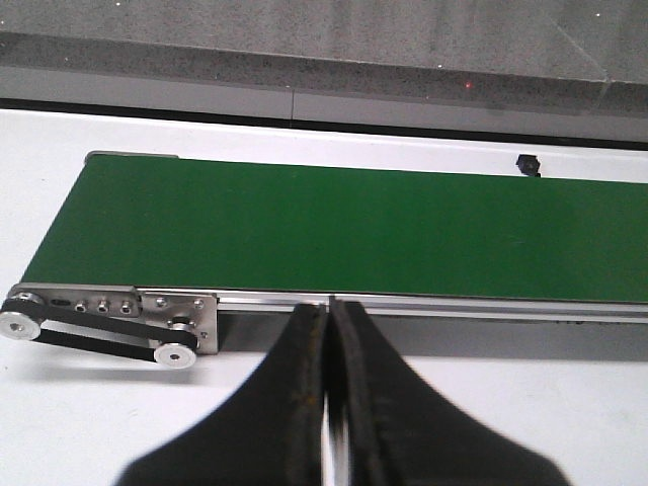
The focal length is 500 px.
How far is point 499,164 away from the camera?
616 millimetres

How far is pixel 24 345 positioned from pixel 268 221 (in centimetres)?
20.1

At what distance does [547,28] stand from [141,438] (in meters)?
0.727

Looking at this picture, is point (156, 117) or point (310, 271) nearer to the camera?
point (310, 271)

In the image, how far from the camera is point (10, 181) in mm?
506

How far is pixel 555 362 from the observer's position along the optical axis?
403 mm

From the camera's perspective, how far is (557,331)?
42.7 cm

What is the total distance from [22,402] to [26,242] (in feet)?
0.534

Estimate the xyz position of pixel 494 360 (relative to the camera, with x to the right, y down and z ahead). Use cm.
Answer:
(13.6, 11.2, 39.9)

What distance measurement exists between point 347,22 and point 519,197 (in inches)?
14.12

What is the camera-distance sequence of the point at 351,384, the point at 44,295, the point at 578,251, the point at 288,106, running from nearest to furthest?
the point at 351,384
the point at 44,295
the point at 578,251
the point at 288,106

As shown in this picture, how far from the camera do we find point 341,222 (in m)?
0.402

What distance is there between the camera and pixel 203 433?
64mm

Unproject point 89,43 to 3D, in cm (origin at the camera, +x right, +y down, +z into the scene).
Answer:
(-26.2, -19.8, 55.7)

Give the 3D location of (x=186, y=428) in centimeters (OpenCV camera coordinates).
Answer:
(-9.1, 13.8, 33.1)

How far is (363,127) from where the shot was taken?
0.646 metres

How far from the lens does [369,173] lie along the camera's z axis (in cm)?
45.4

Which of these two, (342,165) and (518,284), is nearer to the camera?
(518,284)

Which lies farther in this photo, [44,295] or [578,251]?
[578,251]

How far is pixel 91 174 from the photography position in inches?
16.41

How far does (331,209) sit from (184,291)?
13.9cm

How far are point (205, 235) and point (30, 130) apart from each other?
0.341 metres

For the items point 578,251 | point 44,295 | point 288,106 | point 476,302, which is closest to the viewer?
point 44,295
